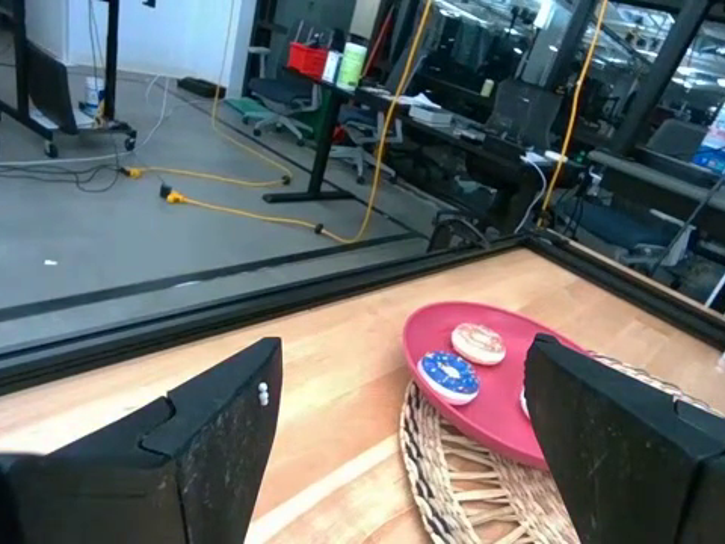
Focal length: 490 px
Comparing how far the spot at pixel (301, 189) and the spot at pixel (171, 247) are from the camera, the farther is the spot at pixel (301, 189).
Of the pair the spot at pixel (472, 86) and the spot at pixel (85, 160), the one farther out is the spot at pixel (472, 86).
The Euclidean distance from the spot at pixel (91, 245) to the spot at pixel (472, 86) measures 272 cm.
The spot at pixel (91, 245) has a depth from the camera of 205 cm.
Along the camera's viewing axis, the spot at pixel (307, 177) is 363 cm out.
The distance of the spot at pixel (171, 247) from the spot at pixel (301, 189) is about 131 cm.
Seen from the camera, the spot at pixel (240, 212) lies at a depth of 280 cm.
